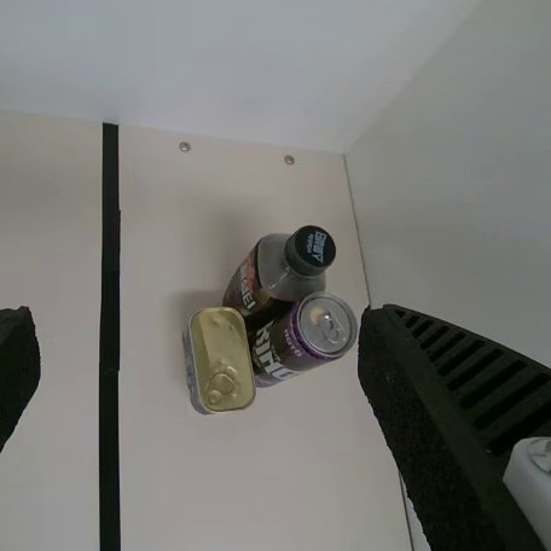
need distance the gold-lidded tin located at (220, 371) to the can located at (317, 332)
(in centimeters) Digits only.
11.4
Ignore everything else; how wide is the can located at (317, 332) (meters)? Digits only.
0.051
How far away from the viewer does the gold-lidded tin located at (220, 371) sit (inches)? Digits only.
17.6
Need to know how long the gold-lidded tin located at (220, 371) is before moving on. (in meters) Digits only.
0.097
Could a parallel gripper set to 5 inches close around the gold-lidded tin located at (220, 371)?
yes
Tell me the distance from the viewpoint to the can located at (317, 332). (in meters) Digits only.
0.378
